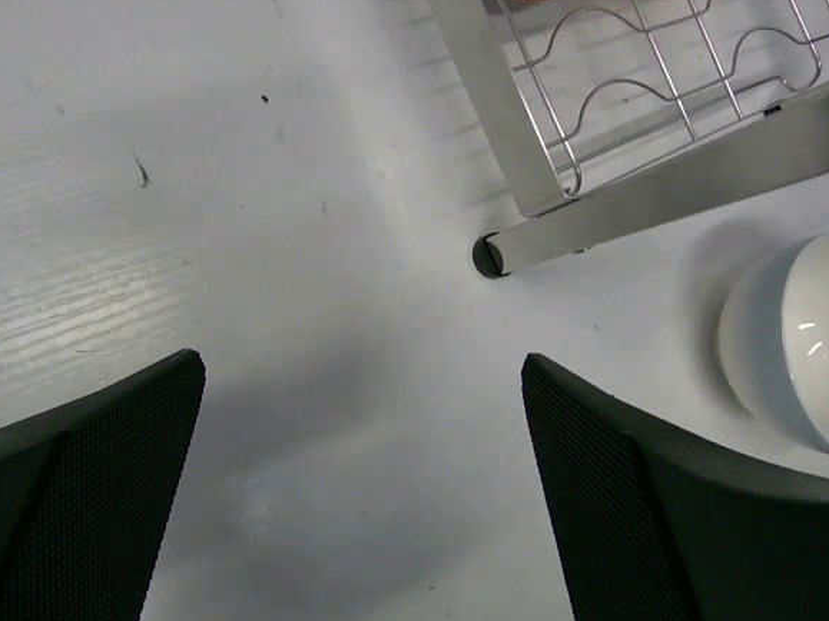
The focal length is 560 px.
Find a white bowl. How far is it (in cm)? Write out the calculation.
Location: (781, 322)
Edge pixels: (779, 253), (779, 429)
Size in the image = 429 - 253 = 176 px
Actual size ≈ 9.2 cm
Depth = focal length * actual size / size in the image = 560 * 9.2 / 176 = 29.3 cm
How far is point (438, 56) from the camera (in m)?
0.29
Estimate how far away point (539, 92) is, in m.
0.32
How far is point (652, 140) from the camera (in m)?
0.34
